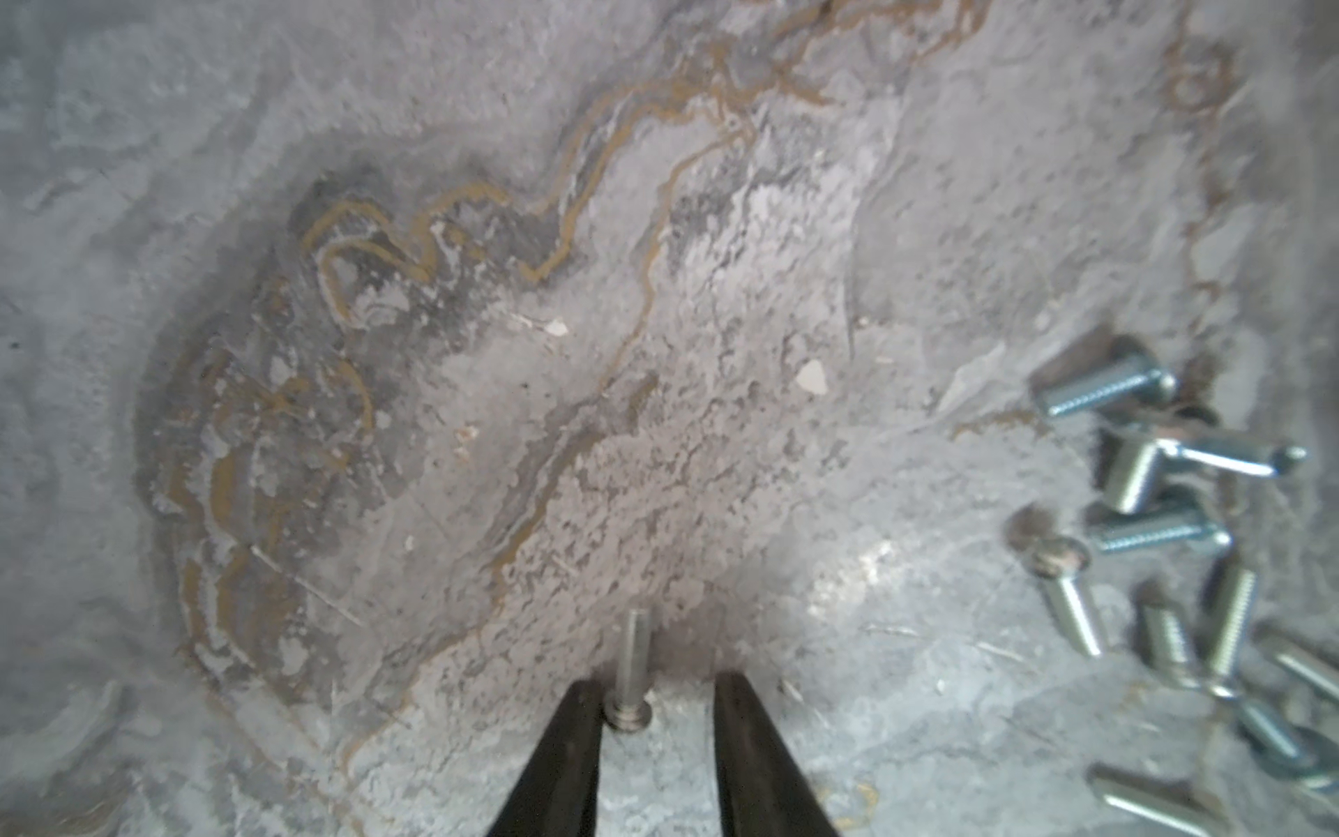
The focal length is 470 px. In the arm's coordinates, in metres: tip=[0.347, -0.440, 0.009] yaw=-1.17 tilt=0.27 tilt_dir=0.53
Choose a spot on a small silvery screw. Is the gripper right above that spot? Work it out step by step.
Small silvery screw: at (1057, 562)
Where the gripper would land: (658, 693)
Error right in the image ≈ 0.070 m
Error up in the image ≈ 0.031 m
Image right, in the arm's axes = (cos(yaw), sin(yaw)) = (cos(-1.17), sin(-1.17)) = (0.390, -0.921)
Image up, in the arm's axes = (-sin(yaw), cos(yaw)) = (0.921, 0.390)
Move = error right × image right + error up × image up = 0.070 × (0.390, -0.921) + 0.031 × (0.921, 0.390) = (0.056, -0.052) m
Goal = tip + move = (0.347, -0.440) + (0.056, -0.052) = (0.403, -0.492) m
Length of the move = √(0.056² + (-0.052)²) = 0.076 m
Lined up (within 0.02 m)? 0.076 ≥ 0.02, so no
